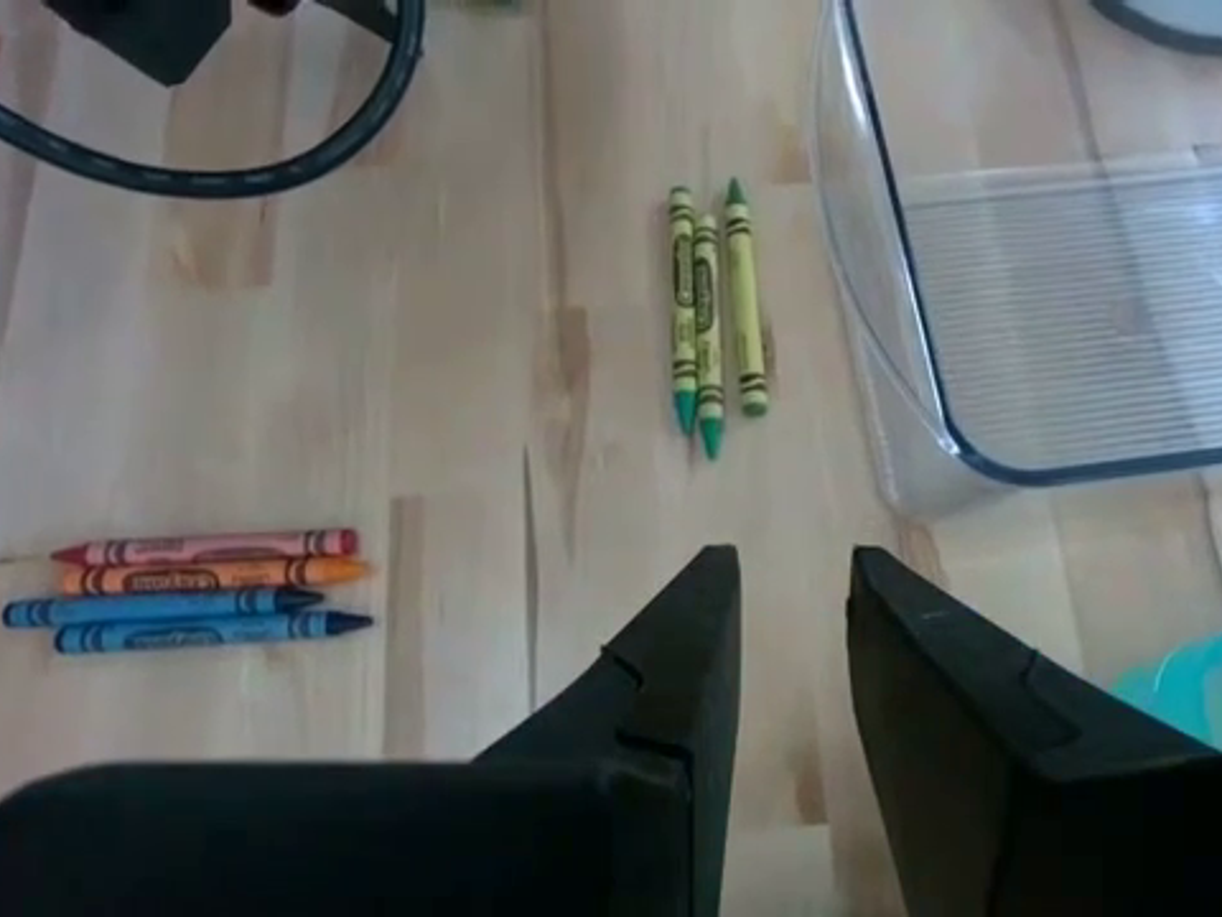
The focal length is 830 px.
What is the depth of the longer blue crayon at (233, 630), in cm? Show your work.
Actual size ≈ 9.2 cm
Edge pixels: (54, 640), (369, 623)
Apparent size = √((369 - 54)² + (640 - 623)²) = 315 px
Depth = focal length × actual size / apparent size = 830 × 9.2 / 315 = 24.2 cm
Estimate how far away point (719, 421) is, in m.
0.277
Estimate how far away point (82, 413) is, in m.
0.272
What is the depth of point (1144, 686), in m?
0.260
